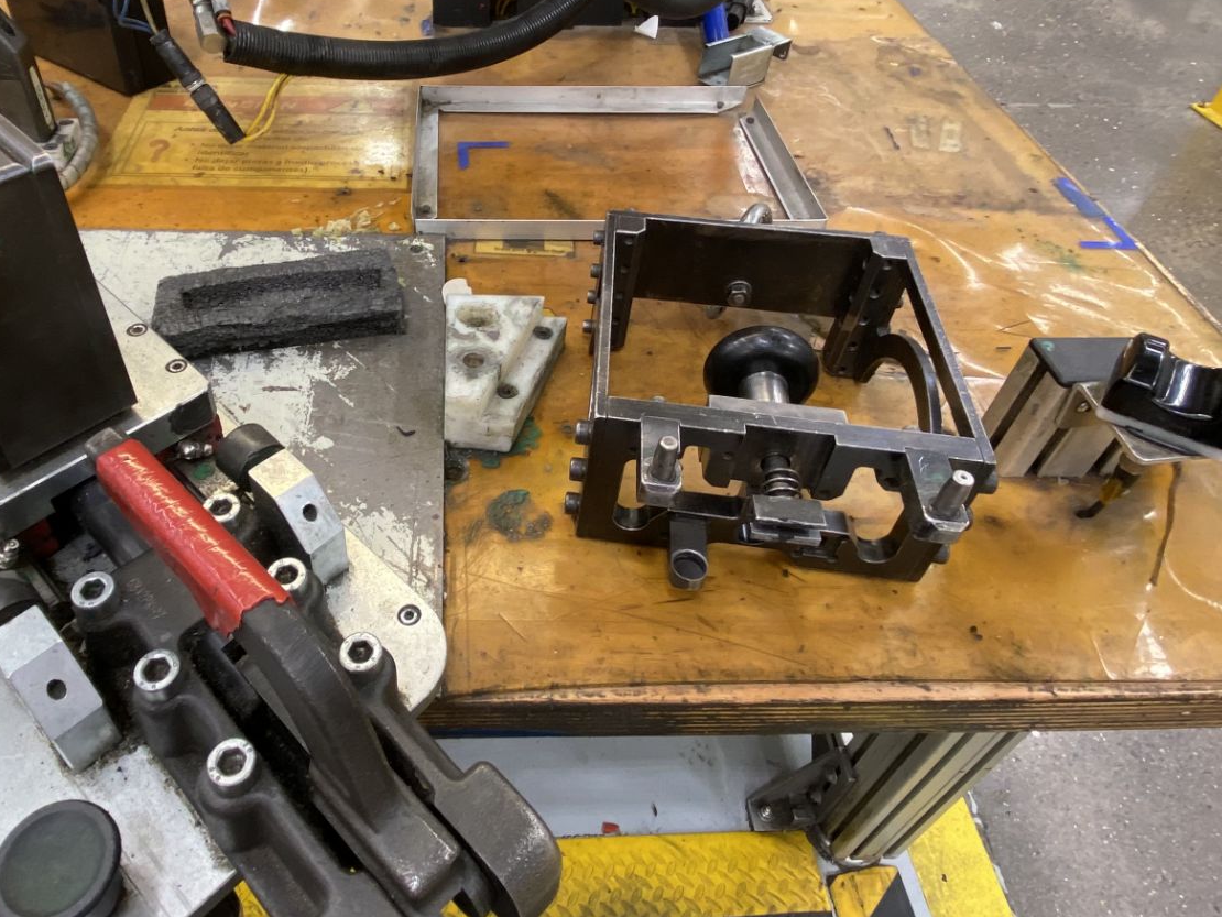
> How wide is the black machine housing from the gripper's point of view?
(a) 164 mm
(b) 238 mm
(b) 238 mm
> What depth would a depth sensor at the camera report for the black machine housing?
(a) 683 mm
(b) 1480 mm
(a) 683 mm
